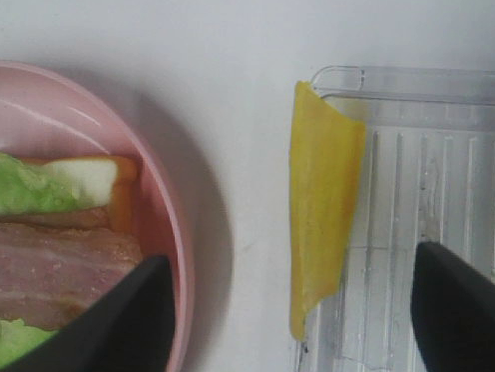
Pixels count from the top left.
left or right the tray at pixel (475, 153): right
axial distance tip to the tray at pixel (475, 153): 107 millimeters
